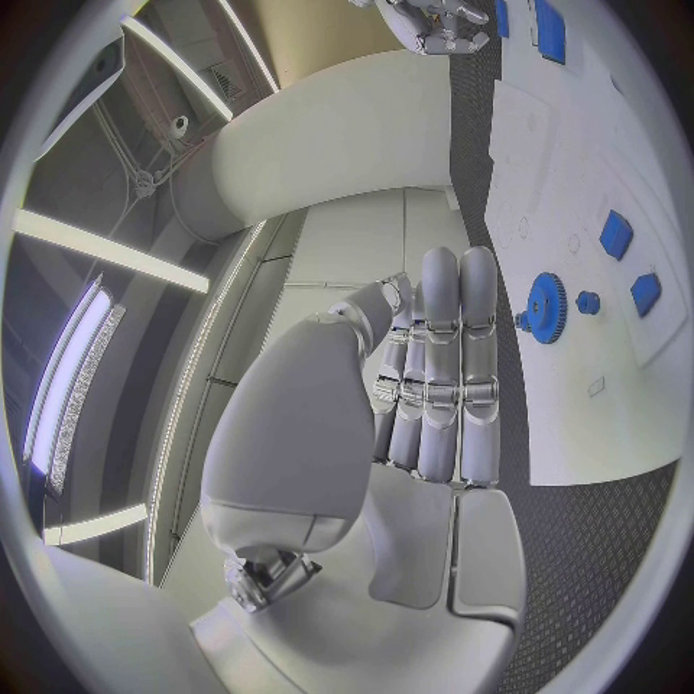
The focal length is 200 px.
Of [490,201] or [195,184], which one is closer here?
[490,201]

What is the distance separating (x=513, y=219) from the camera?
0.200 metres

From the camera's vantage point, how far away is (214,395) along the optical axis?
1.274 metres

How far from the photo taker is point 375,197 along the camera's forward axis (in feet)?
5.169

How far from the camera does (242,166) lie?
111.3 cm

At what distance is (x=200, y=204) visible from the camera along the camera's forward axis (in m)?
1.246

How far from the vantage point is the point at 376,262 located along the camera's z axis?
4.197 ft

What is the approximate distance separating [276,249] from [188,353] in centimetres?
129.4

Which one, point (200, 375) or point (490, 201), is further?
point (200, 375)

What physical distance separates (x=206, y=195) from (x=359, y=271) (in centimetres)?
142.2

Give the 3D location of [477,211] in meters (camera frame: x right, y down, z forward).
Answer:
(0.284, -0.246, 0.347)

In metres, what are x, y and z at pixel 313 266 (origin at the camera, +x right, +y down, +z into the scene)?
(-0.274, -0.479, 1.368)

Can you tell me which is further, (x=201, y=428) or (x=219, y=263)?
(x=219, y=263)

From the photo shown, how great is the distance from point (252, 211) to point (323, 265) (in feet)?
2.833

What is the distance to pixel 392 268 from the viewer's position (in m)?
1.225

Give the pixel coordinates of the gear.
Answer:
(548, 307)

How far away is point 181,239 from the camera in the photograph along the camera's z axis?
128.9cm

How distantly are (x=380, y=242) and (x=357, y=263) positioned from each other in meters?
0.234
